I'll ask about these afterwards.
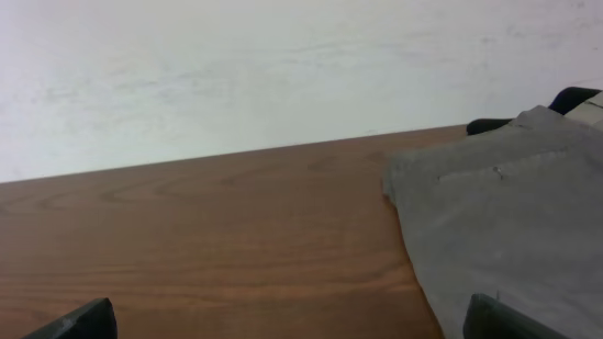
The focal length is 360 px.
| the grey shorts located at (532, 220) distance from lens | 31 cm |
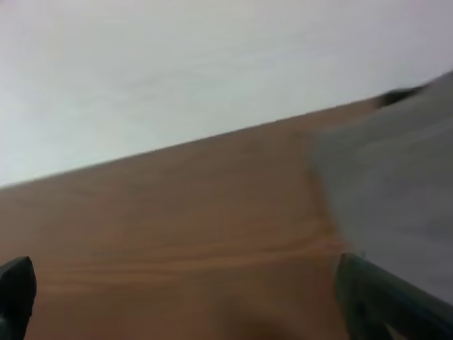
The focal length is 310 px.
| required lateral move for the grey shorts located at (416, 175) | right |
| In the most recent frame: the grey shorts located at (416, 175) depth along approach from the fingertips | 21 cm |
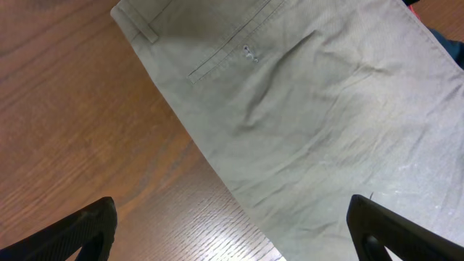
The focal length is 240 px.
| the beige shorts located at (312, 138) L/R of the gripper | right |
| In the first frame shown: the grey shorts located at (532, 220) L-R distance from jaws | 22 cm right |
